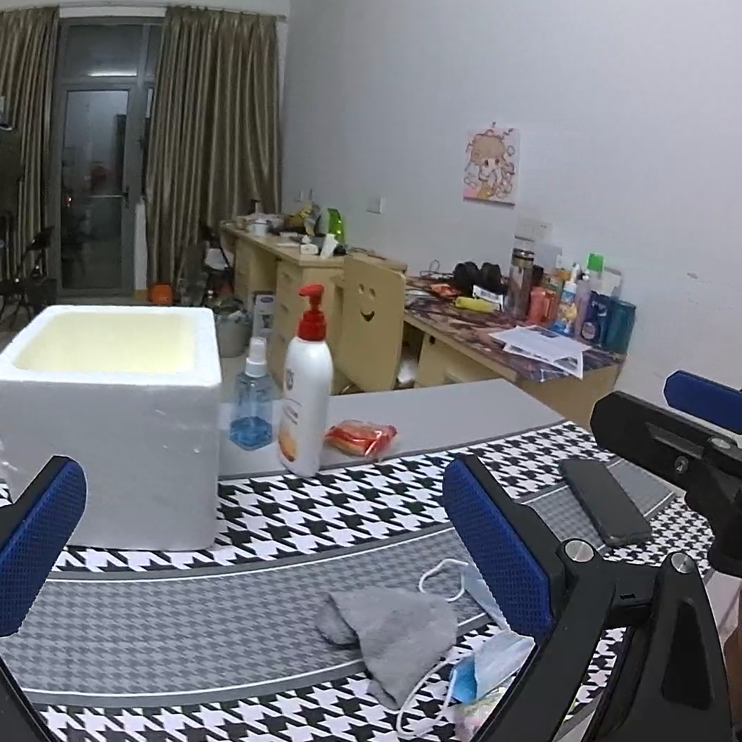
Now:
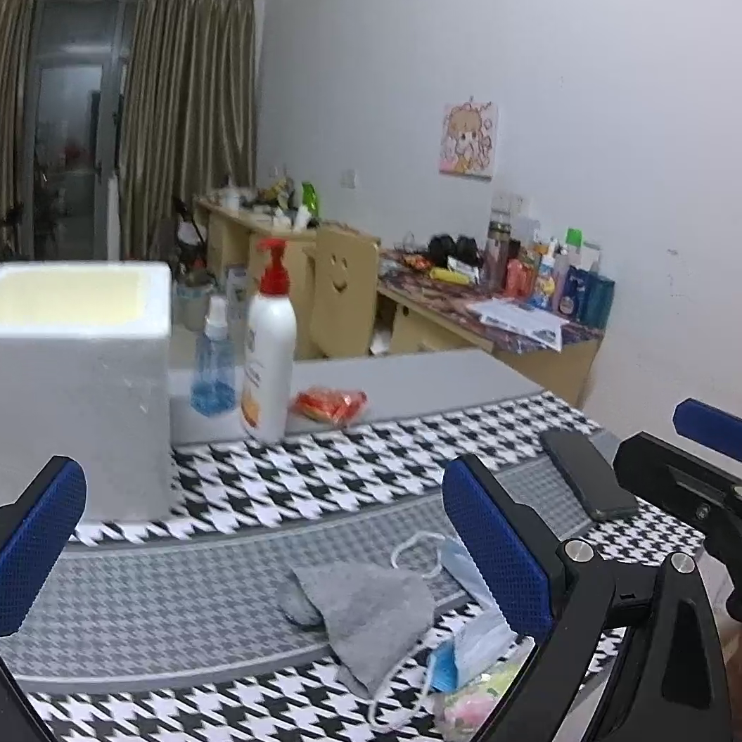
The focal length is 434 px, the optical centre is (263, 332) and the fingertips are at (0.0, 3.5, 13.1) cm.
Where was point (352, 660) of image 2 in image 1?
[382, 674]
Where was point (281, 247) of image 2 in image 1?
[319, 293]
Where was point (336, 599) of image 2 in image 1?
[369, 621]
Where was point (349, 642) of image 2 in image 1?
[380, 659]
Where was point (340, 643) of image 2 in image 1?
[372, 659]
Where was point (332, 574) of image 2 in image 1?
[366, 599]
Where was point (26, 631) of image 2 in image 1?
[80, 650]
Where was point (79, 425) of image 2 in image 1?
[134, 463]
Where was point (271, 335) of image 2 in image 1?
[309, 376]
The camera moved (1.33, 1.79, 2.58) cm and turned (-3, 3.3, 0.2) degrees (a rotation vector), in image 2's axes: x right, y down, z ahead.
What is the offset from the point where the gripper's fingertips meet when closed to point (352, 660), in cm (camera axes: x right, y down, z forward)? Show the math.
In image 1: (382, 674)
Lens distortion: too large to triangulate
Depth ≈ 19.1 cm
Right of the camera ≈ 5.1 cm
Down from the camera ≈ 18.6 cm
From the fingertips = (right, down, depth) − fingertips = (5.1, 18.6, 19.1) − (0.0, 3.5, 13.1) = (5.1, 15.1, 6.0) cm
Between the fingers? no
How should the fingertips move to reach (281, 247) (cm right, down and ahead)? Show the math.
In image 1: (319, 293)
Lens distortion: too large to triangulate
Depth ≈ 37.6 cm
Right of the camera = (x − centre x) × depth / focal length = (281 − 263) × 37.6 / 434 = 1.6 cm
Down from the camera = (y − centre y) × depth / focal length = (247 − 332) × 37.6 / 434 = -7.4 cm
From the fingertips = (right, down, depth) − fingertips = (1.6, -7.4, 37.6) − (0.0, 3.5, 13.1) = (1.6, -10.9, 24.5) cm
Between the fingers? no
